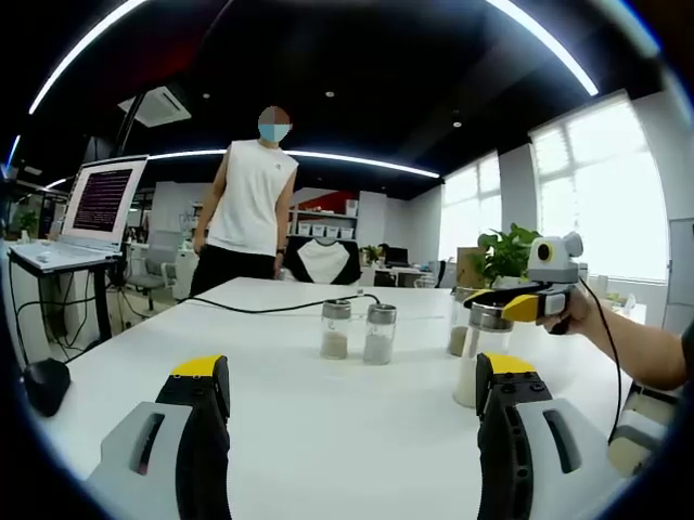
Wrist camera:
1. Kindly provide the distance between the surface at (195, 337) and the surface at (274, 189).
97.2 cm
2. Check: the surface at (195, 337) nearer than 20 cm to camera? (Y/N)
N
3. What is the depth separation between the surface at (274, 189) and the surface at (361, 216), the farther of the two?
408.6 cm
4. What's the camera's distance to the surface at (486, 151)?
285.1 cm
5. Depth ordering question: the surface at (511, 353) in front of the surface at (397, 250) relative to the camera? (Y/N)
Y
